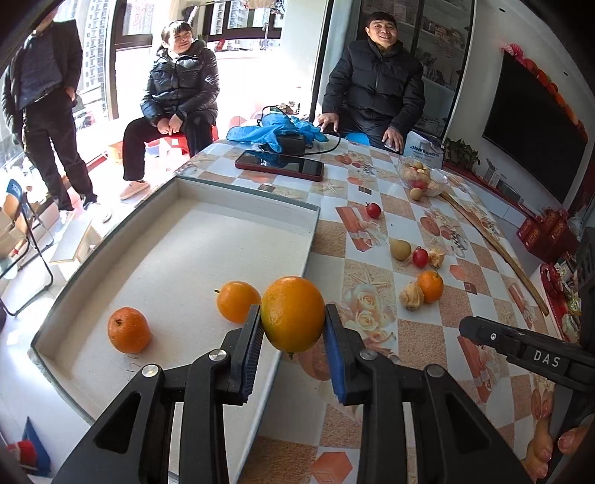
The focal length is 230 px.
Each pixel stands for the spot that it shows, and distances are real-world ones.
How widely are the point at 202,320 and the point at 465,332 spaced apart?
8.94 inches

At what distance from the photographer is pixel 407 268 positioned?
263 mm

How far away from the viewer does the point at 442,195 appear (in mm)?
441

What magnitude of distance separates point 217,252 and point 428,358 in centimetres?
24.6

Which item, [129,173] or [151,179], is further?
[151,179]

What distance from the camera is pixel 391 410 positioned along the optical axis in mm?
49

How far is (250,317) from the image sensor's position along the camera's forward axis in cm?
10.1

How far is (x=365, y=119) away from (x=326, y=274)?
3.868 ft

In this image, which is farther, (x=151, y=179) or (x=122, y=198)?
(x=151, y=179)

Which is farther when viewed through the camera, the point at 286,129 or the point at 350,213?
the point at 286,129

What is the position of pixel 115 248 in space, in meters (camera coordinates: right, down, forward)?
(-0.198, -0.006, 0.201)

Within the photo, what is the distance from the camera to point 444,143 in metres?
1.541

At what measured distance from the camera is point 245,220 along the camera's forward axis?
28.1 centimetres

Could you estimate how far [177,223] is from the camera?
0.260 m

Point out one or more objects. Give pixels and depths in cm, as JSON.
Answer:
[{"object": "shallow white tray", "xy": [231, 194], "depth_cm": 28.3}, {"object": "patterned table", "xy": [372, 238], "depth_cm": 29.3}, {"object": "large round orange", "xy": [293, 315], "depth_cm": 9.5}]

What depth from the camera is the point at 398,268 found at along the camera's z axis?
0.261 metres

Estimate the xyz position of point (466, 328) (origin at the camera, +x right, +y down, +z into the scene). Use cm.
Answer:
(14.8, 6.3, 14.4)
